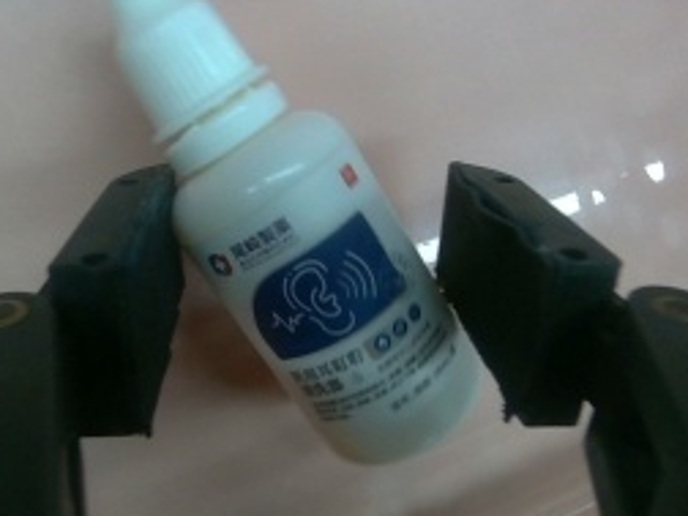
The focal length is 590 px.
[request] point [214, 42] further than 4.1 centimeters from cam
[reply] Yes.
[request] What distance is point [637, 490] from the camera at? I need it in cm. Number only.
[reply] 7
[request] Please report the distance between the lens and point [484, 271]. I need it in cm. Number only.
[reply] 9
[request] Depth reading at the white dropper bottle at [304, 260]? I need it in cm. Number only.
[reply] 8
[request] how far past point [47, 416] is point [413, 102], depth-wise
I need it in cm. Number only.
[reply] 6
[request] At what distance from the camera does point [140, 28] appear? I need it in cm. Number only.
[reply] 8
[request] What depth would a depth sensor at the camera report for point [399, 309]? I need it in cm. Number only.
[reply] 9
